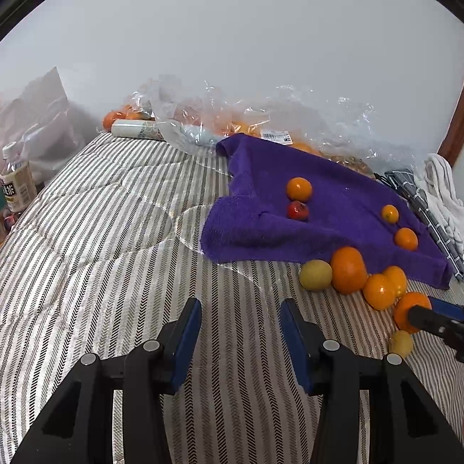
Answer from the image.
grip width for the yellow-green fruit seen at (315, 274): 2.7 cm.
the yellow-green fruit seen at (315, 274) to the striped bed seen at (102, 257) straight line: 16.4 cm.
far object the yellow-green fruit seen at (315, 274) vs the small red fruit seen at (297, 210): The small red fruit.
